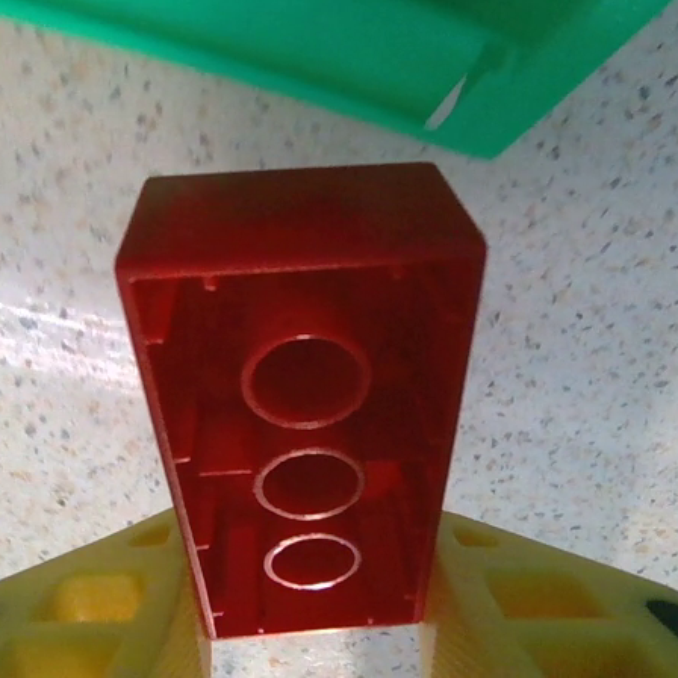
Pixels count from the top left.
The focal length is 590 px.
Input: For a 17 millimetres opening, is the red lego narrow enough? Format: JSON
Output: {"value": false}
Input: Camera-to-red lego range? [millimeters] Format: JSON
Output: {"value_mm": 57}
